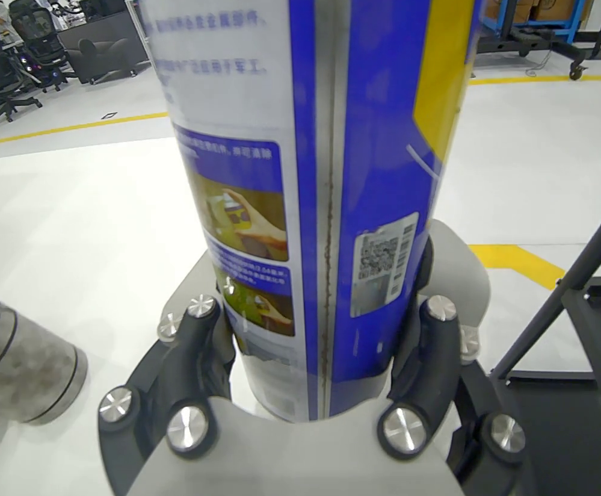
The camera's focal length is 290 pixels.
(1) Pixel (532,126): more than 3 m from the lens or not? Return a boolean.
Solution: False
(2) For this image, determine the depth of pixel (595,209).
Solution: 0.91 m.
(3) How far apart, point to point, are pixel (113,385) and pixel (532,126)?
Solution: 1.83 m.
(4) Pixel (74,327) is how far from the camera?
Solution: 0.21 m.
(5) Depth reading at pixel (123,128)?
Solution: 2.13 m.
